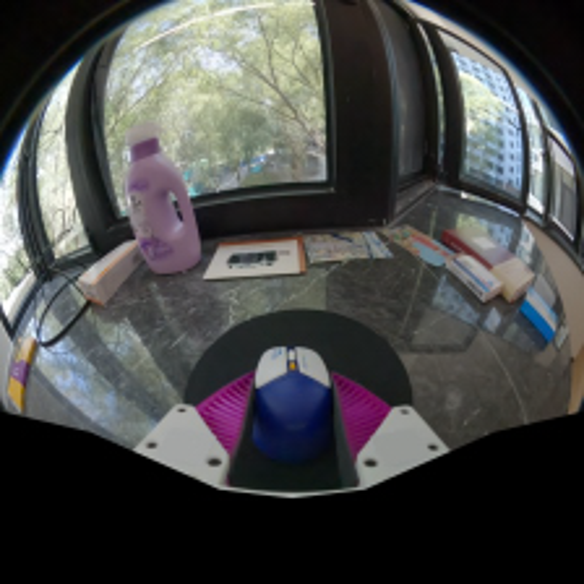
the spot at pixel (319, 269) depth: 34.4 cm
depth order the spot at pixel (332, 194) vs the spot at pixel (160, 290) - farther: the spot at pixel (332, 194)
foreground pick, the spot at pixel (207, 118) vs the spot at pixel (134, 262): the spot at pixel (207, 118)
